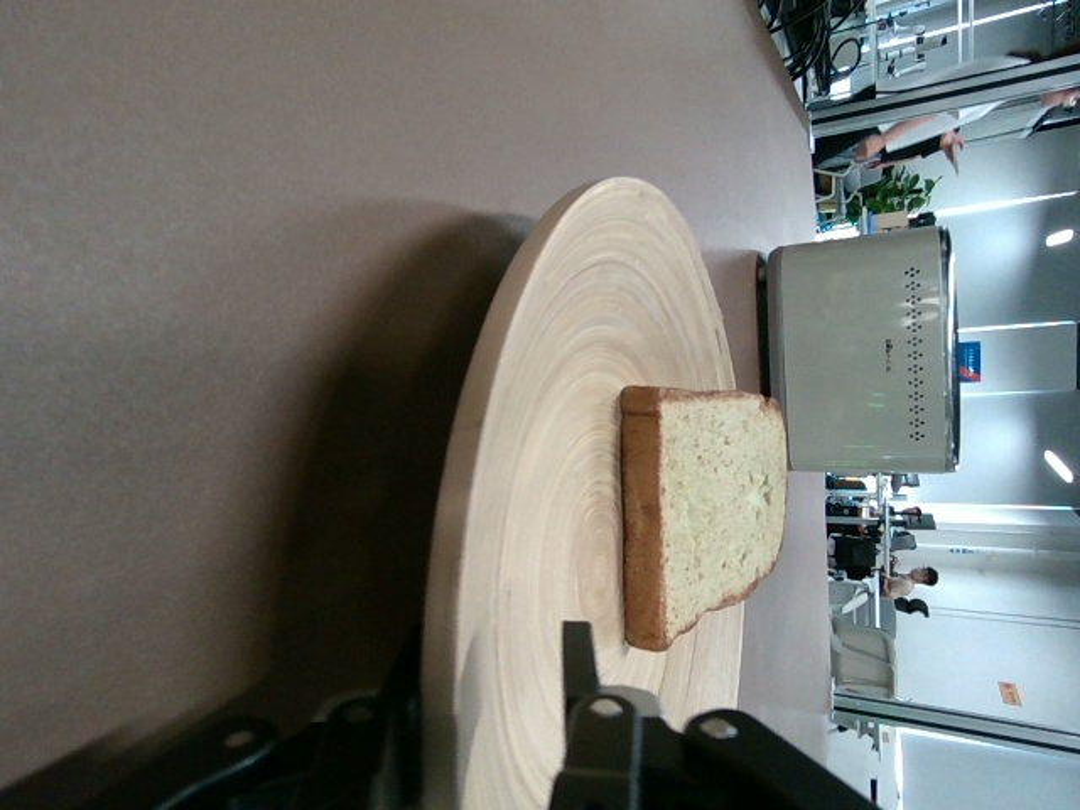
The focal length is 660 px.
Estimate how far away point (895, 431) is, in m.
0.637
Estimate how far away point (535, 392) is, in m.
0.197
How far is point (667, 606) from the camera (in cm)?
25.8
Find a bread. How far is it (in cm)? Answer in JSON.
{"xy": [701, 508], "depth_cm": 28.5}
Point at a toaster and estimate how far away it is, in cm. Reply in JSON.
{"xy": [861, 355], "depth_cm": 63.9}
